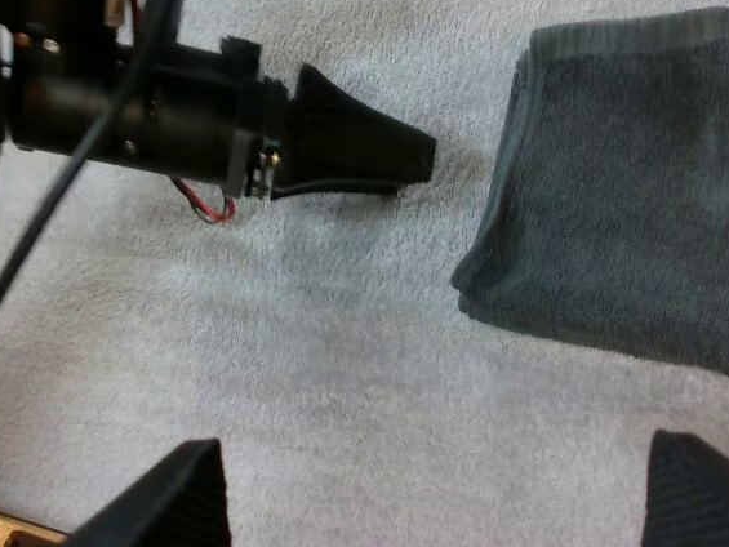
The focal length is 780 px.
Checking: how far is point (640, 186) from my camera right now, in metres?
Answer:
0.360 m from the camera.
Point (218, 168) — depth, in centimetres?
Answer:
It's 35.6 cm away.
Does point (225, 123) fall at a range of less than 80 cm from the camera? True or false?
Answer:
True
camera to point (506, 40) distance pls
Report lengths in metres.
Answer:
0.423 m, roughly.
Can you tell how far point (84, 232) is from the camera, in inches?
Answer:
Looks like 22.6 in.
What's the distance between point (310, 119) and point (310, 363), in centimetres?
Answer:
Just about 14.1 cm.
